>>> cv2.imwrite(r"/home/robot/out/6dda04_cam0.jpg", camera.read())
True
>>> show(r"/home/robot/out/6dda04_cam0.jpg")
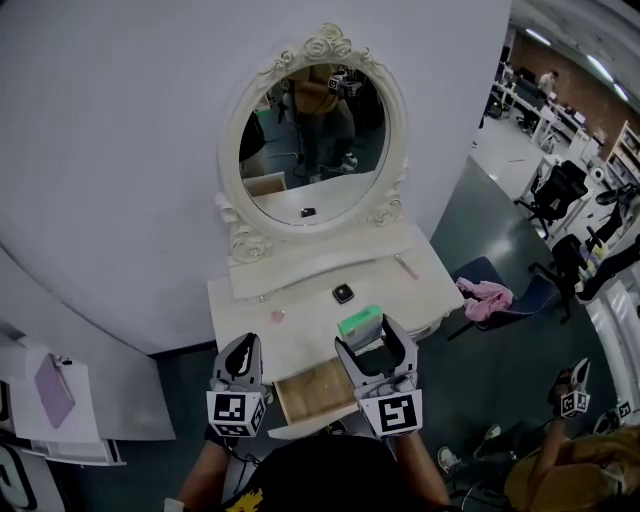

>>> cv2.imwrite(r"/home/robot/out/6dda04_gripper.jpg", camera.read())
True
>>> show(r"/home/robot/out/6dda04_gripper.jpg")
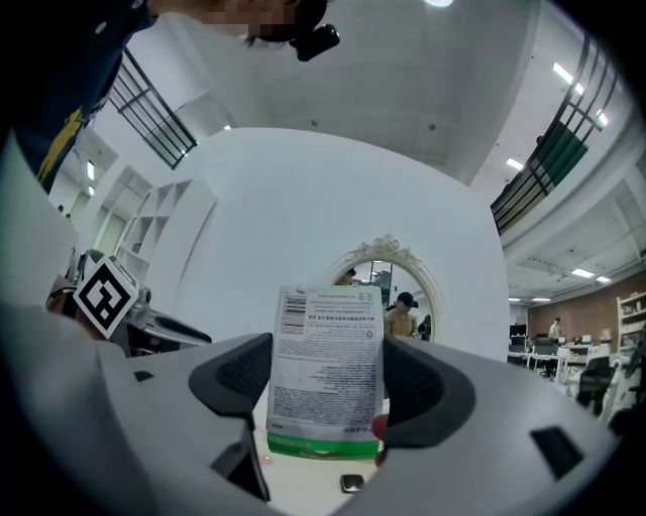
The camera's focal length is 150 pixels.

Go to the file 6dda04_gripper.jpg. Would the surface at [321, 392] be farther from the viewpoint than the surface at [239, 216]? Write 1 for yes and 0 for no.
0
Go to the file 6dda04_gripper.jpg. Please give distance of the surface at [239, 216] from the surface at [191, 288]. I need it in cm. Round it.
61cm
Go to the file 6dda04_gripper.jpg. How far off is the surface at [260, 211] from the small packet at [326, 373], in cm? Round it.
99cm
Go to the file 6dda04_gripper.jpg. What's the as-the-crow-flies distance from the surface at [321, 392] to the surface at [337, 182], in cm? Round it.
97cm
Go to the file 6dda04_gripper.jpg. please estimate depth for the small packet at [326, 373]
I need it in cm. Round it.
10cm
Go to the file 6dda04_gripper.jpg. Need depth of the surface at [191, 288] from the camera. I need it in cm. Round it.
83cm
